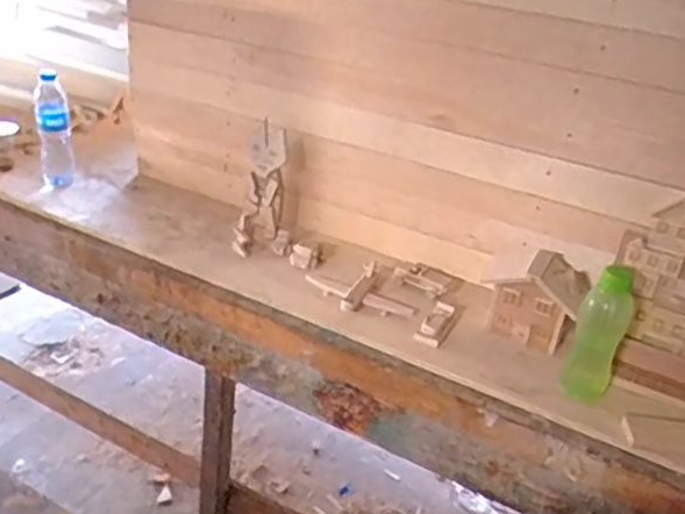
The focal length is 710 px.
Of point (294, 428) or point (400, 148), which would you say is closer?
point (400, 148)

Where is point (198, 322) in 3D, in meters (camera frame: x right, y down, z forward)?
(-0.254, 0.116, 1.258)

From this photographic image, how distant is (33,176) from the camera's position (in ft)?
5.00

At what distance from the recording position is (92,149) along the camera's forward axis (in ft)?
5.66

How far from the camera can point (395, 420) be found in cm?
112.1

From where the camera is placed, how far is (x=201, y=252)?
50.60 inches

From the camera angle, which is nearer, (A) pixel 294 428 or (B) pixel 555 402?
(B) pixel 555 402

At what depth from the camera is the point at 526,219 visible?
1.17 metres

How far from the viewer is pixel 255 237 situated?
52.64 inches

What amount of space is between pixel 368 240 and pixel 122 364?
1024 mm

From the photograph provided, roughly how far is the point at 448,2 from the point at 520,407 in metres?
0.65

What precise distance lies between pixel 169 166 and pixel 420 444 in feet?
2.61

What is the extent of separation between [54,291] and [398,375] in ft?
2.63

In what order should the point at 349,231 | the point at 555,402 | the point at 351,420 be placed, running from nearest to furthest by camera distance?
the point at 555,402 → the point at 351,420 → the point at 349,231

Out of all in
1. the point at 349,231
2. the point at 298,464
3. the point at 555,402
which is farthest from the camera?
the point at 298,464

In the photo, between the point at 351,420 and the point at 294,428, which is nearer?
the point at 351,420

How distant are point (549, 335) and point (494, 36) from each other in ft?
1.57

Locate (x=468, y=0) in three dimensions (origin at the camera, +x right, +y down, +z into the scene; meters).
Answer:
(0.199, -0.406, 1.136)

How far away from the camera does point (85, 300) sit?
1.41m

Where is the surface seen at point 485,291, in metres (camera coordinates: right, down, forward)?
(0.245, 0.059, 1.223)

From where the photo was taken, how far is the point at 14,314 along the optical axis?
218.5cm

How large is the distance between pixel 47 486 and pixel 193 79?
3.354 ft

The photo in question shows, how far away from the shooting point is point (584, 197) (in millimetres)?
1100
